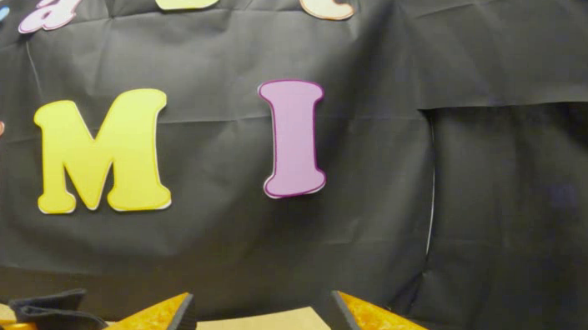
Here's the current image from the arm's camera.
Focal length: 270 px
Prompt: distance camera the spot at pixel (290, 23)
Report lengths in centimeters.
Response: 79.2

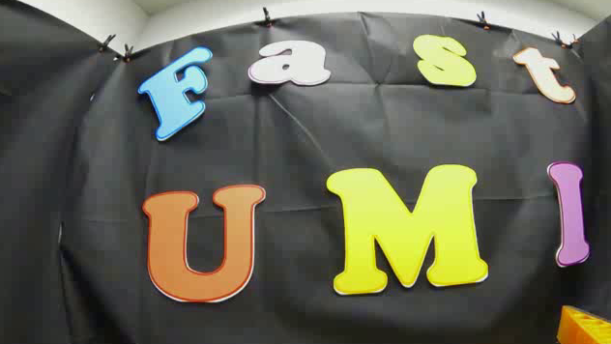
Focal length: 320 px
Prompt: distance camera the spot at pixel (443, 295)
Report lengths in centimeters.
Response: 46.9

